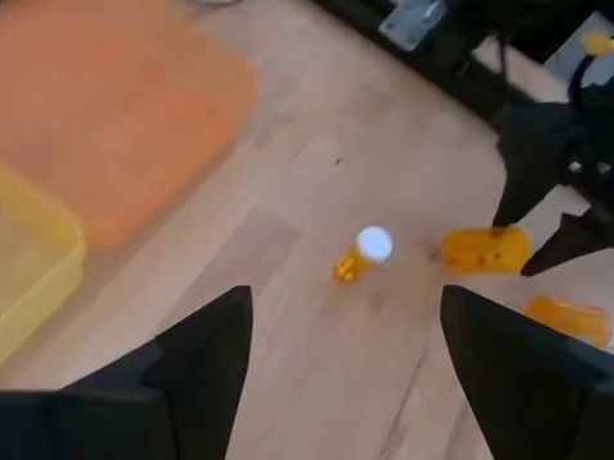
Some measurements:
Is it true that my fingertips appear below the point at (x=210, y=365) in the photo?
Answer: No.
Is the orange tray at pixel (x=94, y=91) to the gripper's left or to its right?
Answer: Left, as far as I can tell.
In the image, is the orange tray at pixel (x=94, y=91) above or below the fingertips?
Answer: In the image, the orange tray at pixel (x=94, y=91) is above the fingertips.
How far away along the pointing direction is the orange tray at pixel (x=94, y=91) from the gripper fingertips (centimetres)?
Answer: About 28.4cm.
